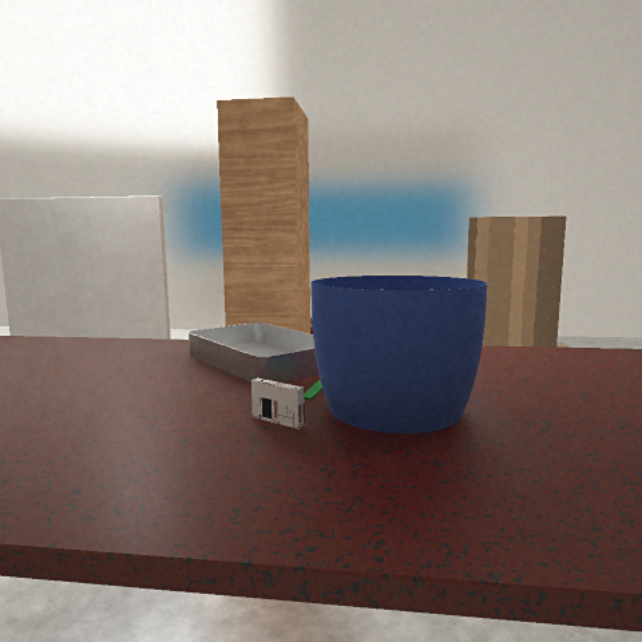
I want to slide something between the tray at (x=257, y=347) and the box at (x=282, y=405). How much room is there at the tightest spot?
about 14.7 centimeters
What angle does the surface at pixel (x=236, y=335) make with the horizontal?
about 90°
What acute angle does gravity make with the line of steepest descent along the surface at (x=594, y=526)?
about 90°
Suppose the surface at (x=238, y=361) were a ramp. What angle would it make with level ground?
about 90°
